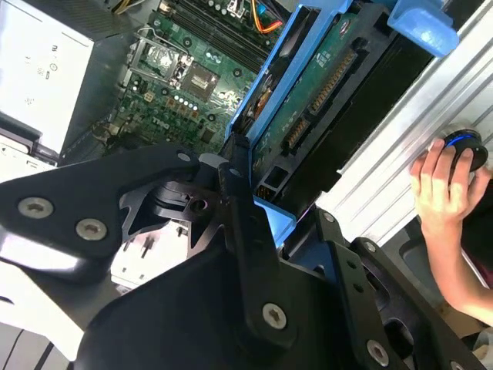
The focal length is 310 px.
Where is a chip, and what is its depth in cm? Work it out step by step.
Location: (201, 81)
Edge pixels: (186, 74), (214, 90)
Apparent span = √((214 - 186)² + (90 - 74)²) = 32 px
Actual span ≈ 4.2 cm
Depth = focal length · actual span / apparent span = 310 · 4.2 / 32 = 40.7 cm
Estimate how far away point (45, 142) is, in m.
0.320
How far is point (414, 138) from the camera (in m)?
0.483
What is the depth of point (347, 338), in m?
0.069
